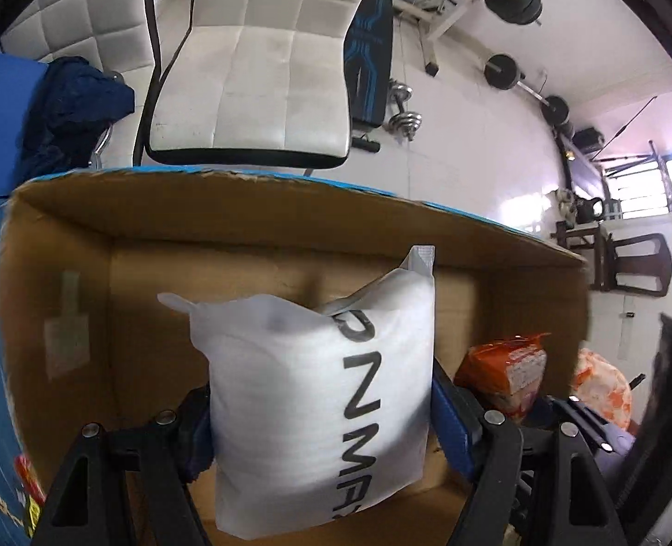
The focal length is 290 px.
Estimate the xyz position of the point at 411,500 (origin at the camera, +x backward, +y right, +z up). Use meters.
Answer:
(-0.212, 0.079, -0.230)

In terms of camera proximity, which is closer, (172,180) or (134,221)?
(172,180)

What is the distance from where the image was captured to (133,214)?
0.10 m

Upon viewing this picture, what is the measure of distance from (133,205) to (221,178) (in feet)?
0.16

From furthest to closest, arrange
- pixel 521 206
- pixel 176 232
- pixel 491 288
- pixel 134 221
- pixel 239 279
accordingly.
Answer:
1. pixel 521 206
2. pixel 491 288
3. pixel 239 279
4. pixel 176 232
5. pixel 134 221

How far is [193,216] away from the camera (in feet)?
0.37

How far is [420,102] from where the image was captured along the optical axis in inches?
45.38

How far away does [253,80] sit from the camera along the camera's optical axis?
487 mm

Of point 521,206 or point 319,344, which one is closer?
point 319,344

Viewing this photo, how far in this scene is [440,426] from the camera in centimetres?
8.9

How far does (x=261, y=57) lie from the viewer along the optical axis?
494mm

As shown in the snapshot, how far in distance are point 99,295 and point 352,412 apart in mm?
160

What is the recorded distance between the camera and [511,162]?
138.3cm

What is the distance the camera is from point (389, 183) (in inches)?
41.77

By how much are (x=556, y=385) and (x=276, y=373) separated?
0.23 meters

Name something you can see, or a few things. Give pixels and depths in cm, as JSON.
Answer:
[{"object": "white padded pouch", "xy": [320, 399], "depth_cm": 7.8}]

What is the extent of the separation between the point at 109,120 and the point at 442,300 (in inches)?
24.91

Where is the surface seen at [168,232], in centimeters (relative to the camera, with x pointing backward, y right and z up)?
(-13.8, -9.3, 2.3)
